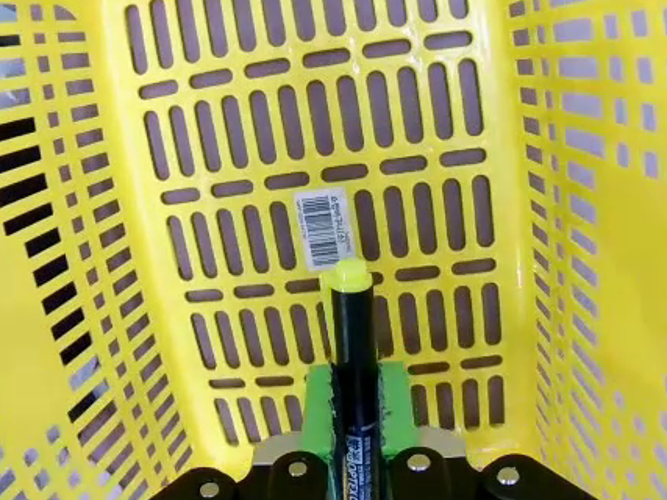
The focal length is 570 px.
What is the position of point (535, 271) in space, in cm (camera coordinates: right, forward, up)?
(9.4, 25.3, -1.0)

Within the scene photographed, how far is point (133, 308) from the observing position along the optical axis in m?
0.269

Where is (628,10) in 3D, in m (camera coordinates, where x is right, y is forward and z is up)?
(0.076, 0.123, 0.061)

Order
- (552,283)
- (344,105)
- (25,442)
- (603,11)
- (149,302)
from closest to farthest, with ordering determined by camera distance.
1. (603,11)
2. (25,442)
3. (552,283)
4. (344,105)
5. (149,302)

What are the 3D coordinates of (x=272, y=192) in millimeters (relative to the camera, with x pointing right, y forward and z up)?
(-29, 266, 27)

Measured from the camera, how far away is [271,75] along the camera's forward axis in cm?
24.9

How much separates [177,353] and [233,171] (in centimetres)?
10.7

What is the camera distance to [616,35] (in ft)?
0.437

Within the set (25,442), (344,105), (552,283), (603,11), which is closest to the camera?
(603,11)

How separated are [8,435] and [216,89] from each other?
0.176m

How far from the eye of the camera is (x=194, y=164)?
0.268 m

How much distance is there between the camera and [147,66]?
25.6cm

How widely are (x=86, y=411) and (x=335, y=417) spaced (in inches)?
5.82

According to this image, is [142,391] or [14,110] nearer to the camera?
[14,110]

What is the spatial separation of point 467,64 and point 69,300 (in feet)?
0.666

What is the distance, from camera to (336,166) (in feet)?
0.851

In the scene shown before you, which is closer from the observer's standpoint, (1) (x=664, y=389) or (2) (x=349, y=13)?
(1) (x=664, y=389)

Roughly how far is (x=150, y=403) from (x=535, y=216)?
208mm

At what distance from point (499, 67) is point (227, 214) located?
146mm

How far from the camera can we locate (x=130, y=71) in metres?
0.255

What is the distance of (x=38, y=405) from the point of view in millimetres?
196

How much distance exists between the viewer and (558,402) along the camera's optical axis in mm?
239

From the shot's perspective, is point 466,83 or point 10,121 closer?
point 10,121
